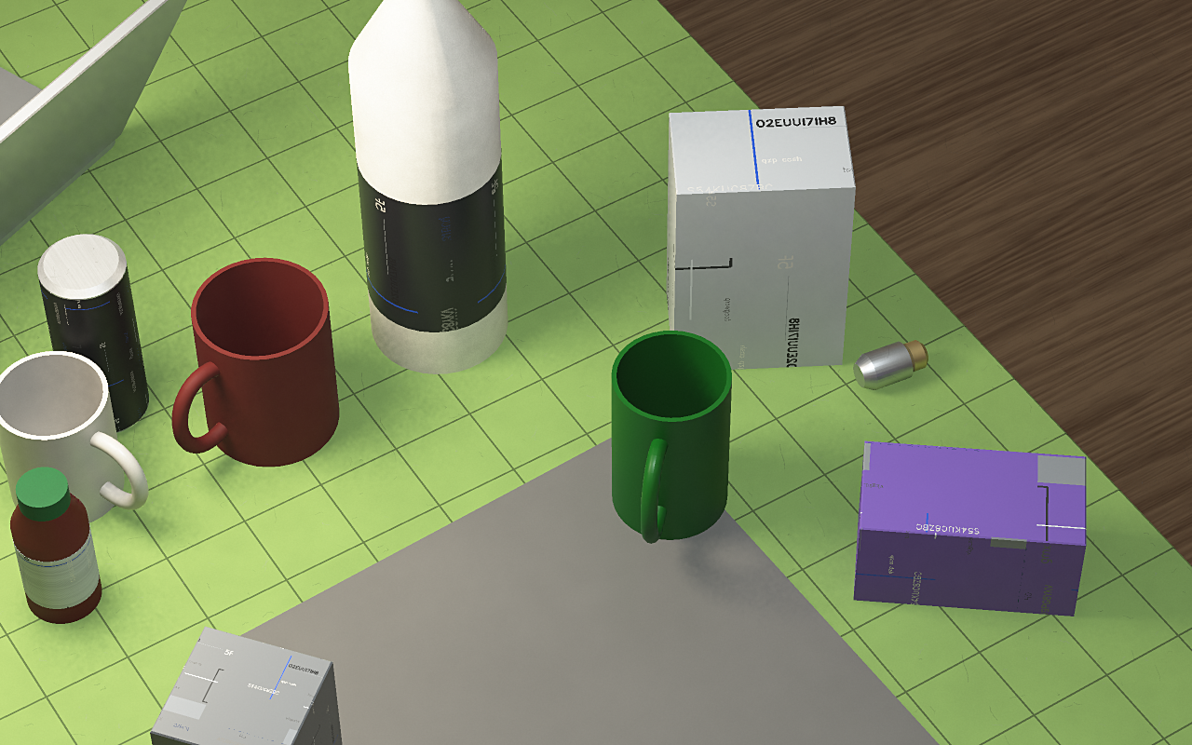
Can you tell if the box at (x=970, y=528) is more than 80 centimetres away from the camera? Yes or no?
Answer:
Yes.
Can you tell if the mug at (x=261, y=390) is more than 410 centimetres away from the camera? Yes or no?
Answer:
No.
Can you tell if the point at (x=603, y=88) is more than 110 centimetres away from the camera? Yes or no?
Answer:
Yes.
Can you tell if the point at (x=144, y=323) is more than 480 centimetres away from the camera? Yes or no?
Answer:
No.
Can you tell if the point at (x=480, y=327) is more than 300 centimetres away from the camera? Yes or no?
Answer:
No.
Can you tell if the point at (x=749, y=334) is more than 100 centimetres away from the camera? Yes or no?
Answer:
Yes.
